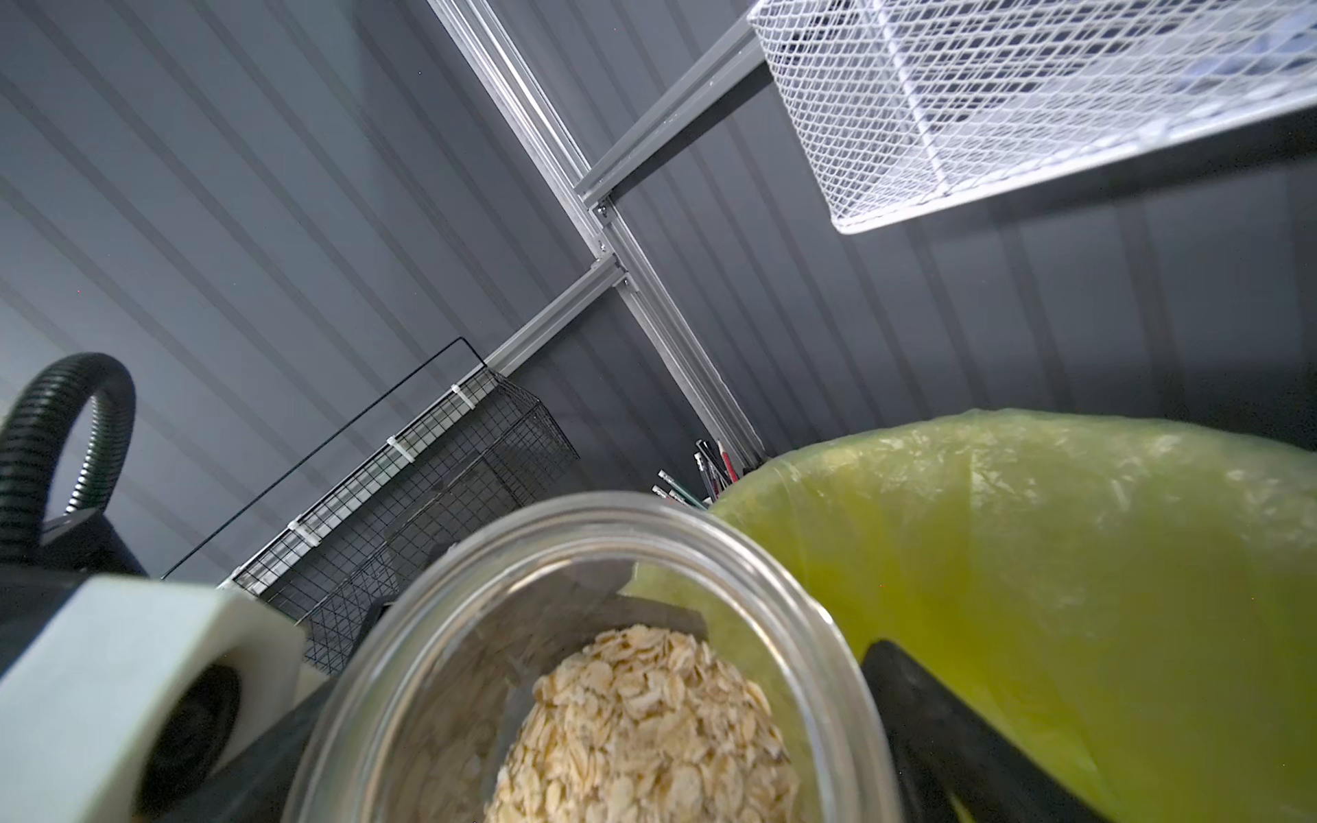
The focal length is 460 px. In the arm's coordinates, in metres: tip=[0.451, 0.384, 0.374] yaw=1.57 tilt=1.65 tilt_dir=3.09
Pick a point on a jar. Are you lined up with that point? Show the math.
Jar: at (413, 735)
Where the gripper would land if it went straight down: (641, 667)
Gap right in the image ≈ -0.026 m
Gap up in the image ≈ -0.020 m
Image right, in the arm's axes = (cos(yaw), sin(yaw)) = (cos(1.57), sin(1.57)) = (0.001, 1.000)
Image up, in the arm's axes = (-sin(yaw), cos(yaw)) = (-1.000, 0.001)
Move = gap right × image right + gap up × image up = -0.026 × (0.001, 1.000) + (-0.020) × (-1.000, 0.001) = (0.020, -0.026) m
New position = tip + move = (0.451, 0.384) + (0.020, -0.026) = (0.471, 0.358) m
Distance to move = √(0.020² + (-0.026)²) = 0.033 m
Lined up (within 0.02 m)? 0.033 ≥ 0.02, so no
